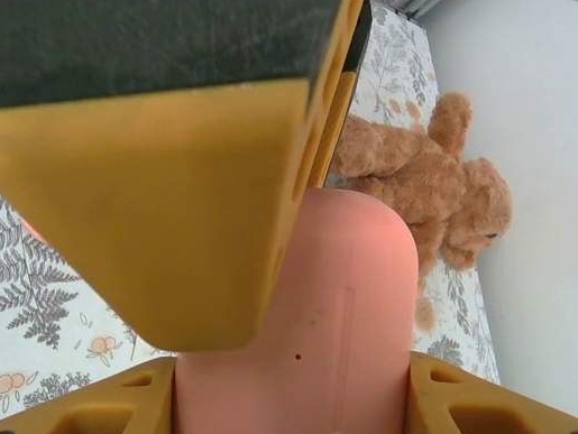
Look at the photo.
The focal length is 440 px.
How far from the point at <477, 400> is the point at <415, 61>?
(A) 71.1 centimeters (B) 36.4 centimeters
(A) 71.1 centimeters
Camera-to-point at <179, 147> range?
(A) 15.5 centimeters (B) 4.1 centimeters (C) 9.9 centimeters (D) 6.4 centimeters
(B) 4.1 centimeters
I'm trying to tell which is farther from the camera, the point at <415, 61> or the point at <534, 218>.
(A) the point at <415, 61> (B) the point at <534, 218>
(A) the point at <415, 61>
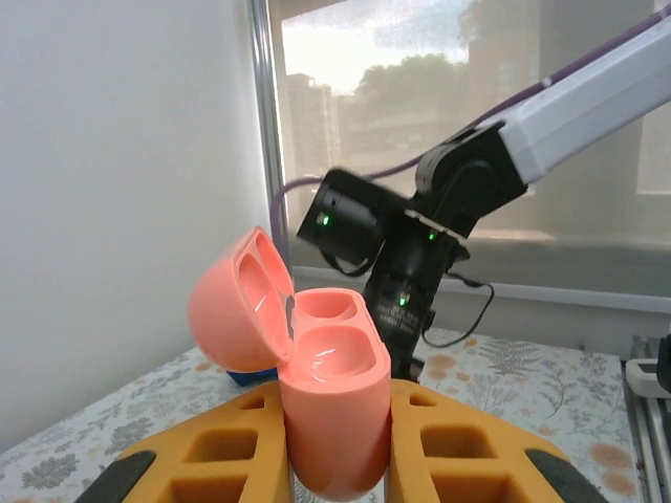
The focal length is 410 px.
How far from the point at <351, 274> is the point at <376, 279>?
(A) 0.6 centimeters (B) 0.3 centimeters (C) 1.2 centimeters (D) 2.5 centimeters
(D) 2.5 centimeters
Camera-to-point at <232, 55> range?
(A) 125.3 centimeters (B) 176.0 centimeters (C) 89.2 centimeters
(C) 89.2 centimeters
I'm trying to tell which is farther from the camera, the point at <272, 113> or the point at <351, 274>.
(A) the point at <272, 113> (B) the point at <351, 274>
(A) the point at <272, 113>
